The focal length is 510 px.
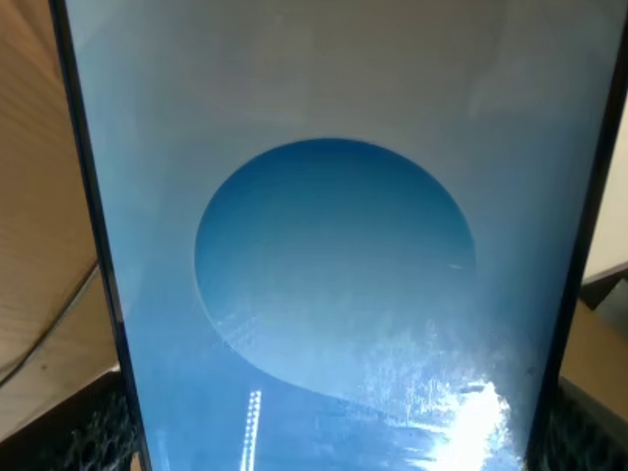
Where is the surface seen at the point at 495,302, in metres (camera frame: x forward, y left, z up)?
(0.083, -0.030, -0.011)

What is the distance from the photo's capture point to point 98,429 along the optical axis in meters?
0.082

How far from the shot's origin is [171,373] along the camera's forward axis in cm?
9.3

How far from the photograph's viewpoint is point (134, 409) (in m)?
0.094

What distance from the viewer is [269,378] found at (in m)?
0.092

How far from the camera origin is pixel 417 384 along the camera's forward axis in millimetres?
90

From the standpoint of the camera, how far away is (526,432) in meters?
0.089

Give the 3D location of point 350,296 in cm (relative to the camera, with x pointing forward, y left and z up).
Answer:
(8.5, -0.6, -1.0)

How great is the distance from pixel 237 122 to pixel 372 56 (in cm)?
2.2

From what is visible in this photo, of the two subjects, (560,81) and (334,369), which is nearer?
(560,81)

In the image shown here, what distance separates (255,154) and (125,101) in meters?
0.021

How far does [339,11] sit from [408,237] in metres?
0.035

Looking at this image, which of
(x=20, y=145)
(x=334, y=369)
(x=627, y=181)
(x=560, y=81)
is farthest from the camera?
(x=627, y=181)

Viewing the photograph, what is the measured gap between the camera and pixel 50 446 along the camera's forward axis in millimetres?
70

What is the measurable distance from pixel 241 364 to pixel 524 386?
0.050 metres

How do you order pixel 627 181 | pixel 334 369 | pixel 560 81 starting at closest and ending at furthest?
pixel 560 81
pixel 334 369
pixel 627 181

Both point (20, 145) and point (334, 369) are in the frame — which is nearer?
point (334, 369)

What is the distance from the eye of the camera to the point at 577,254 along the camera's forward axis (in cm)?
8.0

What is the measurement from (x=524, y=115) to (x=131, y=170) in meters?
0.060

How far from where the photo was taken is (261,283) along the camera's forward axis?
0.085 meters

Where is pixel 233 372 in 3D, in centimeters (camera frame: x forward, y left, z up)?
(9.2, 1.4, -2.5)

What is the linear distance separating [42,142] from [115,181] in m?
0.233

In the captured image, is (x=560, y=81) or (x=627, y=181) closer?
(x=560, y=81)
